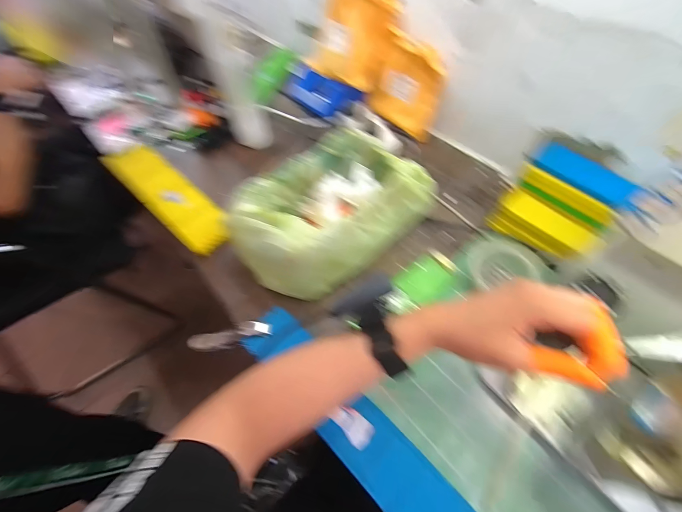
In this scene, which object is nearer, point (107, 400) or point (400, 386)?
point (400, 386)

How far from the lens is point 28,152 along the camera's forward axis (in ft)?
1.92

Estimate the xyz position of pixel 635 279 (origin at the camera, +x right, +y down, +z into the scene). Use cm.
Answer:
(34.9, 2.7, 34.5)

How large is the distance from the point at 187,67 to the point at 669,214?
0.89 meters

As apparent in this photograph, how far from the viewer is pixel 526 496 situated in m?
0.32

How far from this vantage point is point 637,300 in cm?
34.4

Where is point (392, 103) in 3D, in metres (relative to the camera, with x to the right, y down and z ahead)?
(0.115, -0.342, 0.655)

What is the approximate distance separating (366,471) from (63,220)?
2.898 feet

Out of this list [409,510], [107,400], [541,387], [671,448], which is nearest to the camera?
[671,448]

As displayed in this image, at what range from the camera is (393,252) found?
0.49 meters

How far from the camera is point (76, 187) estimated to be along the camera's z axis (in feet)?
2.37

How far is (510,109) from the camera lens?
535 mm

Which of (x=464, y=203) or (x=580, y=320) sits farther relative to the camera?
(x=464, y=203)

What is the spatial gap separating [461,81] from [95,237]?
0.99 m

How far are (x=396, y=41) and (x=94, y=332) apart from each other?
169.9 centimetres

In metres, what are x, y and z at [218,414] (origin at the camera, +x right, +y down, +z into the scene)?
(-0.112, 0.145, 0.266)

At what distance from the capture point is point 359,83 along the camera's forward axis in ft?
2.12

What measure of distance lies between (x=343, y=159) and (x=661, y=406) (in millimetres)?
471

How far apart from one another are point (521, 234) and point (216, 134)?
0.63 metres

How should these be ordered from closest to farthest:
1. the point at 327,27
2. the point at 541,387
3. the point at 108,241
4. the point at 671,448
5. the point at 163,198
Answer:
the point at 671,448 → the point at 541,387 → the point at 163,198 → the point at 327,27 → the point at 108,241

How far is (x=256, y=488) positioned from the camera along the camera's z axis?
0.36m

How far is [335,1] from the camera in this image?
59.3 cm

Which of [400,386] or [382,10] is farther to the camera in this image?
[382,10]
